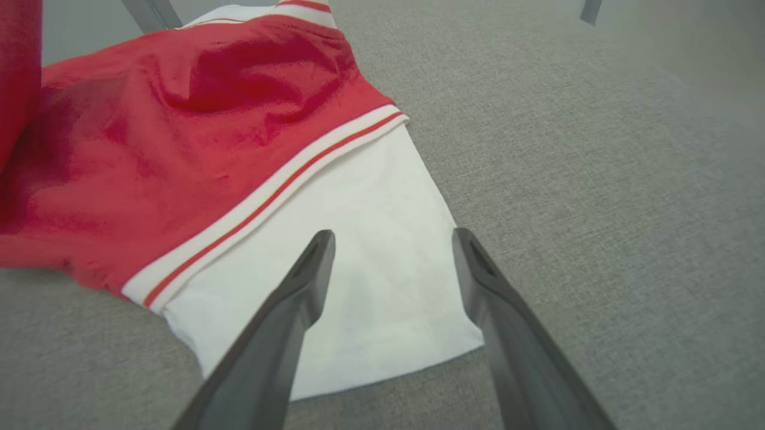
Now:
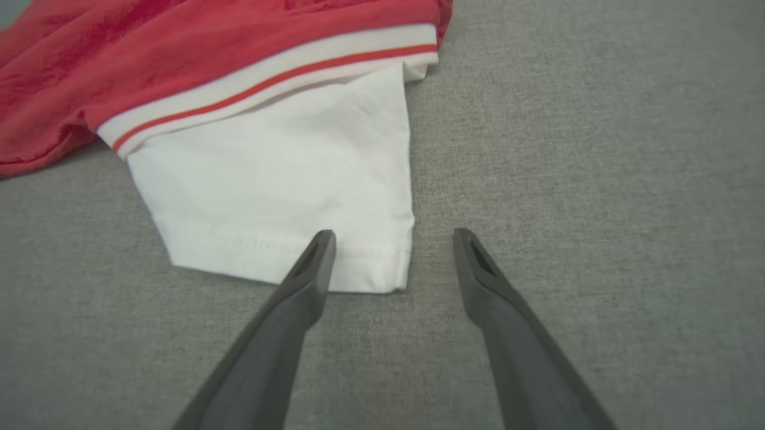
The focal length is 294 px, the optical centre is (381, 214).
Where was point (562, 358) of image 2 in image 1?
on the gripper
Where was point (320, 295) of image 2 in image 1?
on the gripper
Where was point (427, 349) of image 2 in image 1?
out of view
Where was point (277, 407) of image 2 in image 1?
on the gripper
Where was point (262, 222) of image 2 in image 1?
out of view
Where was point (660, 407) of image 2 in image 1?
out of view
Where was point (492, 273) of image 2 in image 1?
on the gripper
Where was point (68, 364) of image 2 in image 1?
out of view
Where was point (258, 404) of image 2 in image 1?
on the gripper
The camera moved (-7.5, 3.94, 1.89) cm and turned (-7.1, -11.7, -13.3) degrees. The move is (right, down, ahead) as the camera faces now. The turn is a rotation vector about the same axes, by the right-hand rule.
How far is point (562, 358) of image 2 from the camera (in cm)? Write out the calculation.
In image 1: it moves with the camera, so can't triangulate
Depth by eye ≈ 6.1 cm
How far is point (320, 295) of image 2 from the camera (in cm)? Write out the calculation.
In image 1: it moves with the camera, so can't triangulate
Depth by eye ≈ 8.6 cm
